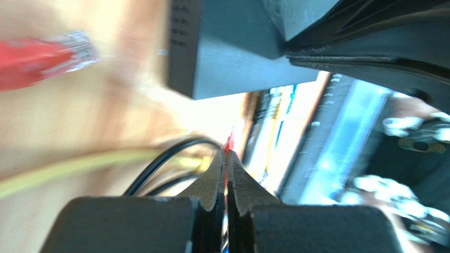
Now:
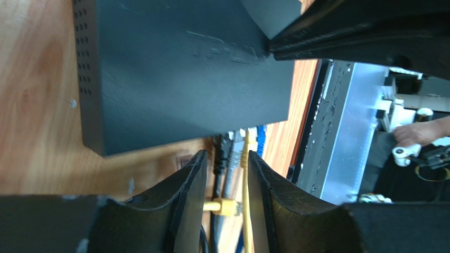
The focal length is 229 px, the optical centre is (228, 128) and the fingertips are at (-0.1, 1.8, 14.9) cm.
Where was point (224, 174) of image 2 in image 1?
[259, 124]
